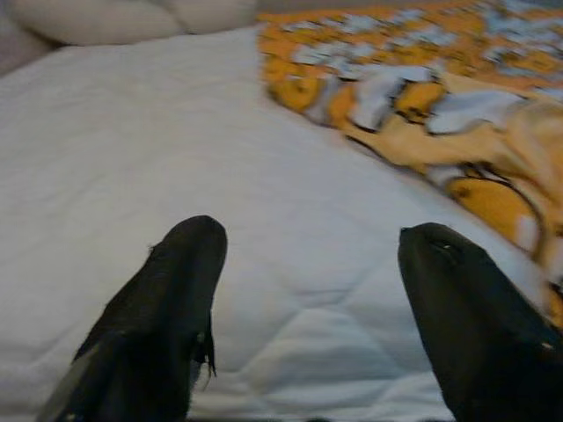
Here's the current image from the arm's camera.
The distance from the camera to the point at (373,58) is seventy-nine centimetres.
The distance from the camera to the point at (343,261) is thirty-six centimetres.
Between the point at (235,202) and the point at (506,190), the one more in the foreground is the point at (506,190).
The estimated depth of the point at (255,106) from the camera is sixty-six centimetres.
